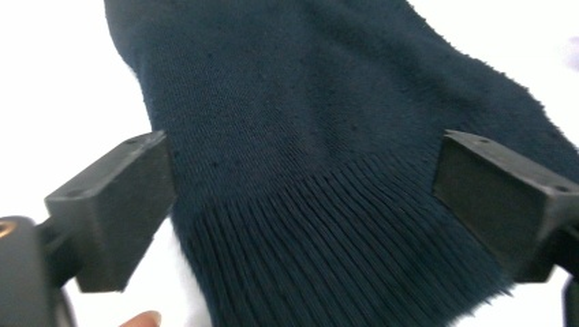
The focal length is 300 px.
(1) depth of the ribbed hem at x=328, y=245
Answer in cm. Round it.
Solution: 9 cm
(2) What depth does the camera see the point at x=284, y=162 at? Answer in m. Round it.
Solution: 0.12 m
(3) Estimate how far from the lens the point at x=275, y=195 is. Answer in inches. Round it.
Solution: 4 in
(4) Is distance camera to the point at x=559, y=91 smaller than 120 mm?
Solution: nope
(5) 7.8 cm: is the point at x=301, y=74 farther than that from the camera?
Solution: yep
